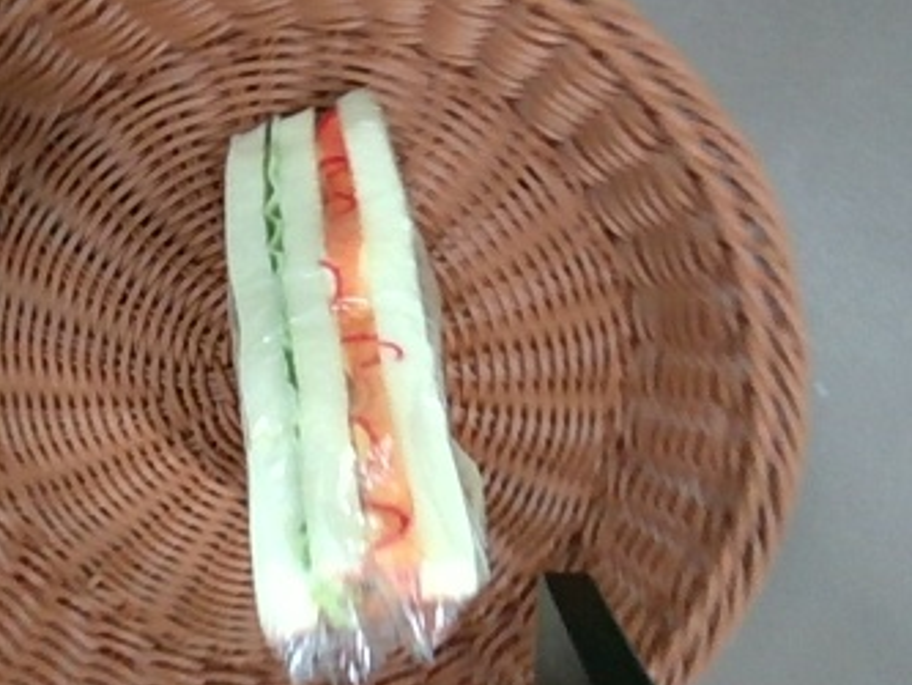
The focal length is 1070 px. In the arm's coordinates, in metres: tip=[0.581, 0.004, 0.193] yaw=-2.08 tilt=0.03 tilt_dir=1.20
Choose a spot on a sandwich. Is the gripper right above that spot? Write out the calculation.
Sandwich: pixel (343, 387)
Where the gripper would land: (270, 395)
Offset right in the picture ~ 0.017 m
Offset up in the picture ~ 0.003 m
Picture right, in the arm's axes = (cos(yaw), sin(yaw)) = (cos(-2.08), sin(-2.08)) = (-0.487, -0.873)
Picture up, in the arm's axes = (-sin(yaw), cos(yaw)) = (0.873, -0.487)
Move = offset right * picture right + offset up * picture up = 0.017 * (-0.487, -0.873) + 0.003 * (0.873, -0.487) = (-0.006, -0.016) m
New position = tip + move = (0.581, 0.004) + (-0.006, -0.016) = (0.575, -0.012) m
Distance to move = sqrt((-0.006)**2 + (-0.016)**2) = 0.017 m
Lined up (within 0.02 m)? 0.017 < 0.02, so yes
